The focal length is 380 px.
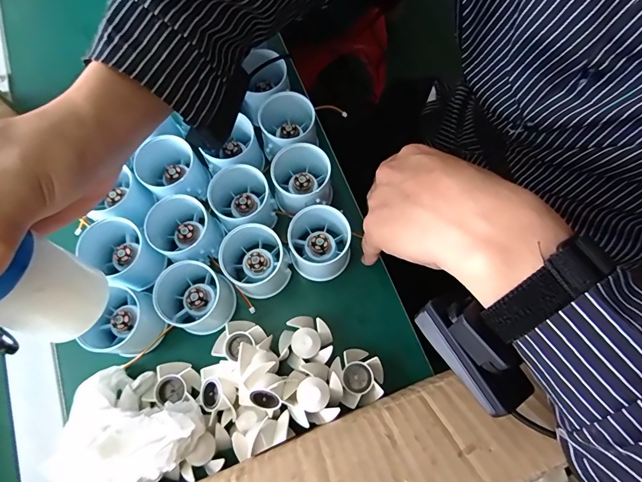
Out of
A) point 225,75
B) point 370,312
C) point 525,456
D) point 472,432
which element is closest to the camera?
point 525,456

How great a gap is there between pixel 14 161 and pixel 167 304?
0.172 metres

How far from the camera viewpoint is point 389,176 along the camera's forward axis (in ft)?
0.873

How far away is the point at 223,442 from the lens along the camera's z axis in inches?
11.80

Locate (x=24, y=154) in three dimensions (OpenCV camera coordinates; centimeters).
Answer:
(-14.8, -4.3, 19.1)

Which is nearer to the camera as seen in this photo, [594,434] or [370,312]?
[594,434]

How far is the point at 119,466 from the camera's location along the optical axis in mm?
266

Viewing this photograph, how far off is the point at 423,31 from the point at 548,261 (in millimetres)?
772

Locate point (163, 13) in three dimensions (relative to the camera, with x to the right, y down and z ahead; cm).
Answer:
(-10.1, -14.7, 24.7)

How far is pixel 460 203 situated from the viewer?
0.216 m

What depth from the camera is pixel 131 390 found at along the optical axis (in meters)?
0.300

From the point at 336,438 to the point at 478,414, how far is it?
91mm

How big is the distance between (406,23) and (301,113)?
0.576 metres

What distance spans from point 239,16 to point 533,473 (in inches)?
13.64

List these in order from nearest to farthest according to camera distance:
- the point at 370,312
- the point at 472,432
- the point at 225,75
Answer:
the point at 472,432 < the point at 225,75 < the point at 370,312

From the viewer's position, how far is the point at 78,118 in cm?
21.6

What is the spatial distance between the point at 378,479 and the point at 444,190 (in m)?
0.169

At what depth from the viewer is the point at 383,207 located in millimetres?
263

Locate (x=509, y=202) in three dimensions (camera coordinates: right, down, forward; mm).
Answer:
(101, -20, 204)

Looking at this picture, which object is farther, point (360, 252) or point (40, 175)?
point (360, 252)

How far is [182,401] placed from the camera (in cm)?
29.6

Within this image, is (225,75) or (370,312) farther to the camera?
(370,312)

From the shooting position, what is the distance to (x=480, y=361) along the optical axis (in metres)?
0.204
